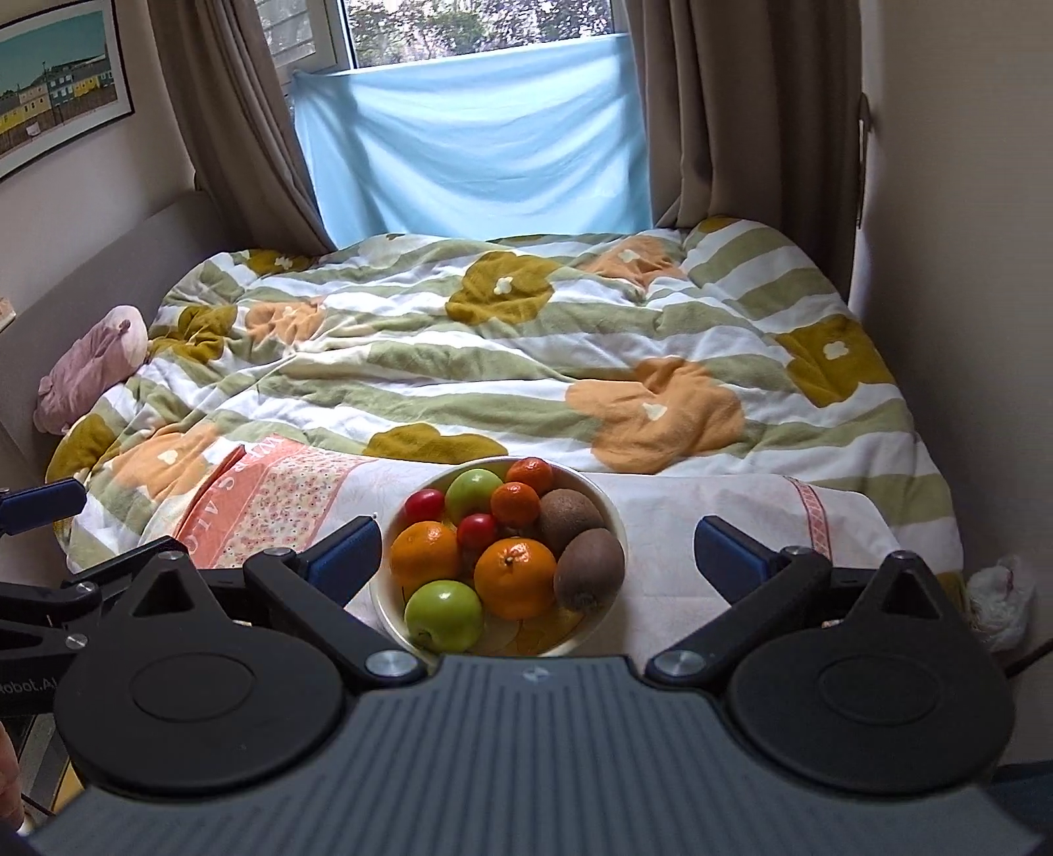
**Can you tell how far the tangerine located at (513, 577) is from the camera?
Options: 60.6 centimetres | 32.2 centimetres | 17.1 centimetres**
32.2 centimetres

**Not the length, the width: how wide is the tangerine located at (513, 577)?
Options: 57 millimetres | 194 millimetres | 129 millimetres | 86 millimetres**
57 millimetres

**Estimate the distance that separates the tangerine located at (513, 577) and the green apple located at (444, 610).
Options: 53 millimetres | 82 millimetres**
53 millimetres

